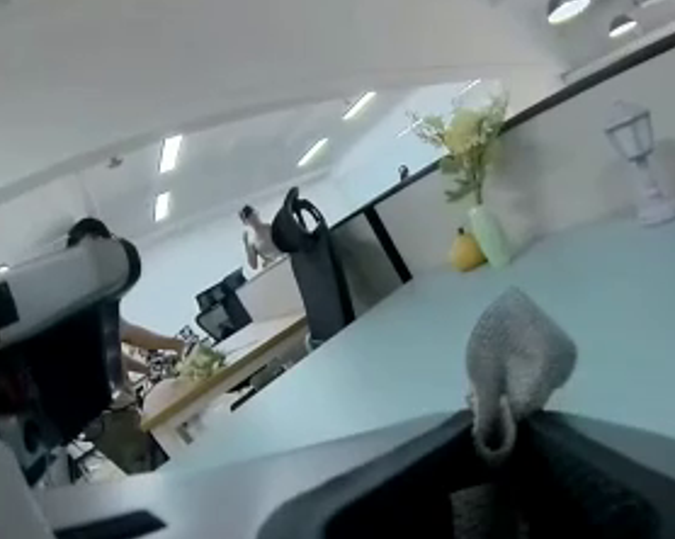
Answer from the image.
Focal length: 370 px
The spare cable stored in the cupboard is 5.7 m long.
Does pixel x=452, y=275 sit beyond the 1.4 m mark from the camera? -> No
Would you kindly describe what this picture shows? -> A tilted view of an office-like room shows a gripper holding a grey cloth near a pale table with a vase of flowers, with people and desks in the background.
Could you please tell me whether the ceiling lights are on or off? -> The ceiling lights are on.
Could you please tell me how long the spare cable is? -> 5.7 m
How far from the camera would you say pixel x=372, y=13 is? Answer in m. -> 3.26 m
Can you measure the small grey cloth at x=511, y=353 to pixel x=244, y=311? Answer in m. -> 3.31 m
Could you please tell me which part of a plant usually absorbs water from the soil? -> The roots
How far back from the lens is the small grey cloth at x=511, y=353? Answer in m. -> 0.10 m
